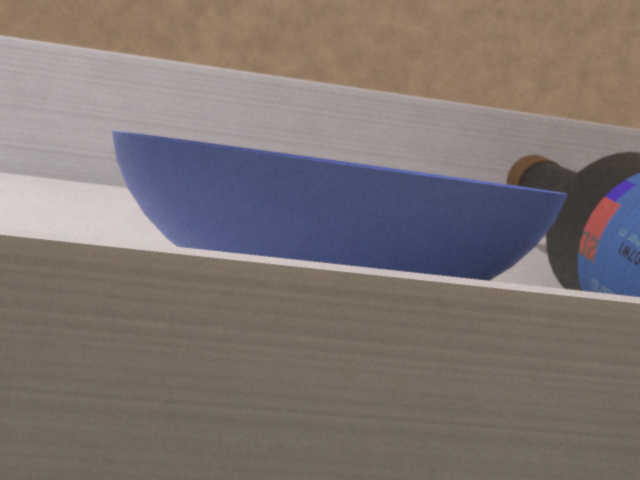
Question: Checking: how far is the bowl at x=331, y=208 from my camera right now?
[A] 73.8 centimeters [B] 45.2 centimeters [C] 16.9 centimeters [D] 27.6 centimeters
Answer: [D] 27.6 centimeters

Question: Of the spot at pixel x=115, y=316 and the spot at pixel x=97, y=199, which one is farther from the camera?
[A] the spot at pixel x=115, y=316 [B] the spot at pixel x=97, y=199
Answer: [B] the spot at pixel x=97, y=199

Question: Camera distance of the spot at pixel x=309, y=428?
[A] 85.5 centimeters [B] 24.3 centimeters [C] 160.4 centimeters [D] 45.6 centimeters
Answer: [B] 24.3 centimeters

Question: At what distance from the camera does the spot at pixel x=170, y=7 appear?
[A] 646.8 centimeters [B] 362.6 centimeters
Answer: [B] 362.6 centimeters

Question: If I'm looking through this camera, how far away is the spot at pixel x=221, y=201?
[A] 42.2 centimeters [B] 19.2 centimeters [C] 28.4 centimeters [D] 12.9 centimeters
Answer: [C] 28.4 centimeters

